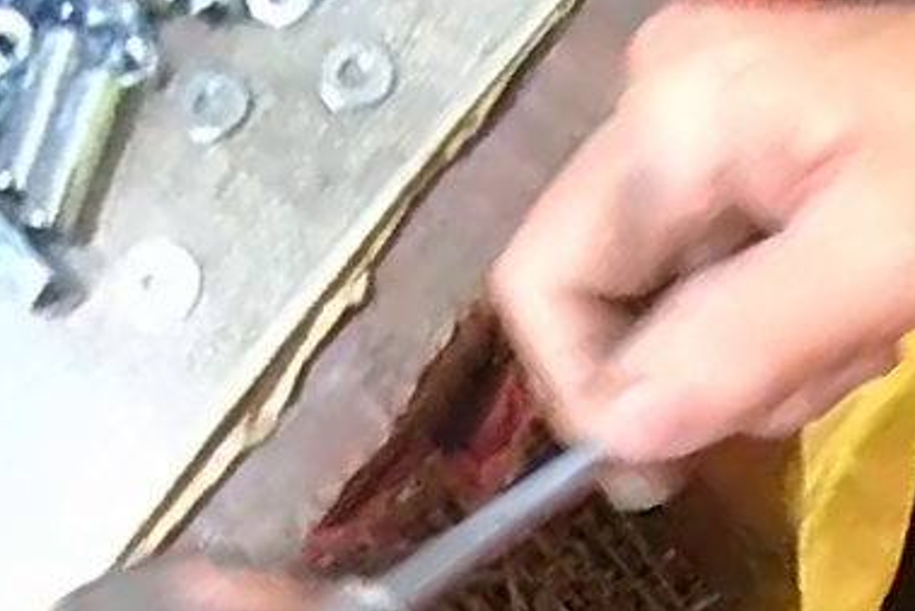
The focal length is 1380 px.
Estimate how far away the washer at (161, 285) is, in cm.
32.2
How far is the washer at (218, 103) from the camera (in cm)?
33.5
